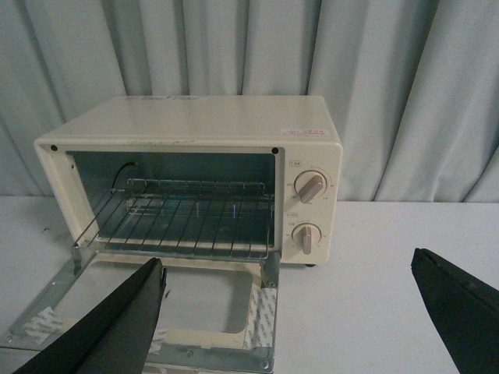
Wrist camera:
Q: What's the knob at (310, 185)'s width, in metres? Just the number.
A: 0.034
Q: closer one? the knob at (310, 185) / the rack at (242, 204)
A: knob
